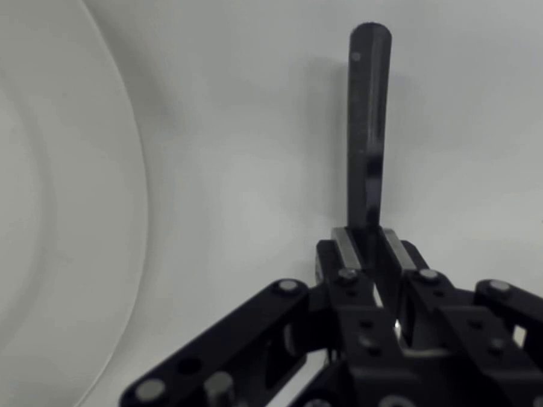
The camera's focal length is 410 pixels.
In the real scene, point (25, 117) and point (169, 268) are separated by 8.2 cm, point to point.
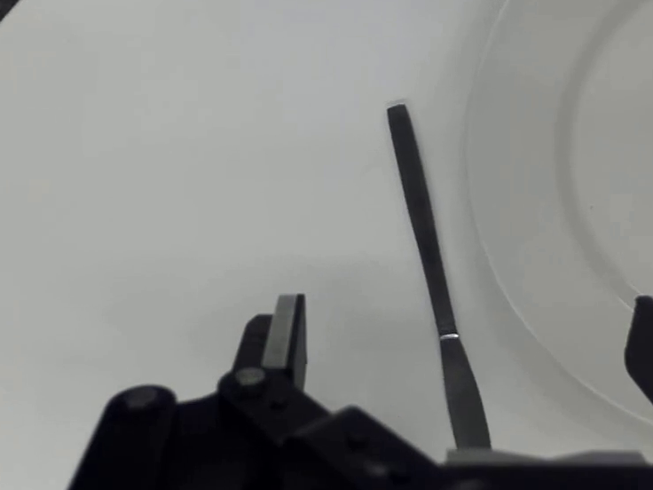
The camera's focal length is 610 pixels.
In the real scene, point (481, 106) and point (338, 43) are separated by 8.0 cm, point to point.
